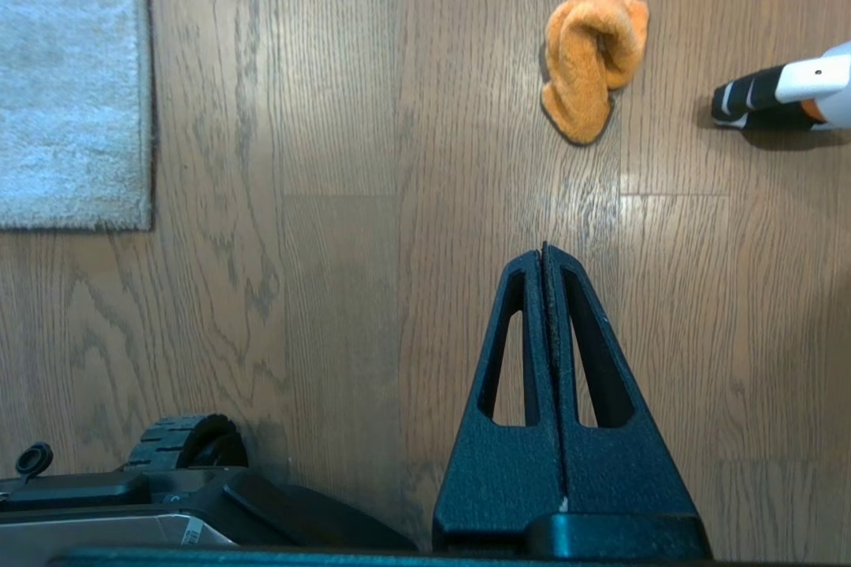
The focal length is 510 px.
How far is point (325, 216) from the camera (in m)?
0.575
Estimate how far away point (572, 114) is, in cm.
53.7
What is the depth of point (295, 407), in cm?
59.4
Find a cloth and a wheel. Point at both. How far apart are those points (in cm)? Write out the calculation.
Cloth: pixel (595, 38), depth ≈ 51.4 cm
Wheel: pixel (185, 442), depth ≈ 48.9 cm
Gap in the image plane ≈ 57.2 cm
Depth gap = 51.4 - 48.9 = 2.5 cm
Straight-line distance = √(gap in the image plane² + depth gap²) = √(57.2² + 2.5²) = 57.3 cm
